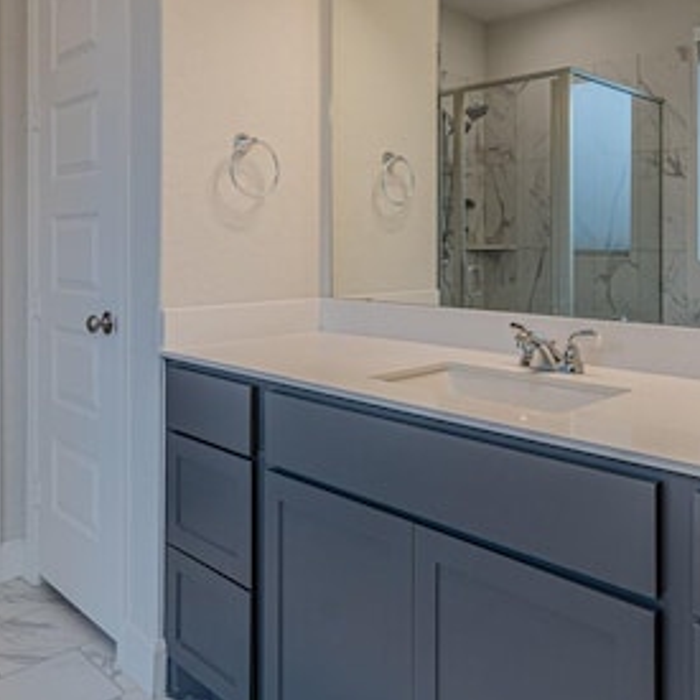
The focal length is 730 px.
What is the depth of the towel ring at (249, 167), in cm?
204.5
